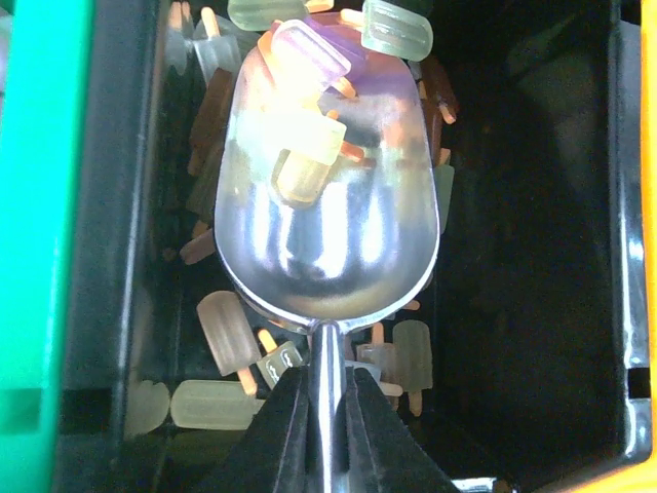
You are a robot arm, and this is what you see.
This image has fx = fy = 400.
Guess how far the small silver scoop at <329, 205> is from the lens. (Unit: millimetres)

around 108 mm

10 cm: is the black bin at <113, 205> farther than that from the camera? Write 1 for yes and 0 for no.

0

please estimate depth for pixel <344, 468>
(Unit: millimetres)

around 69 mm

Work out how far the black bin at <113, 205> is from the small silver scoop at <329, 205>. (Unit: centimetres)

around 5.7 cm

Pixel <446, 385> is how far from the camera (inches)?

around 5.9 in

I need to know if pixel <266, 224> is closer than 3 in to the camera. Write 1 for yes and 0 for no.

0

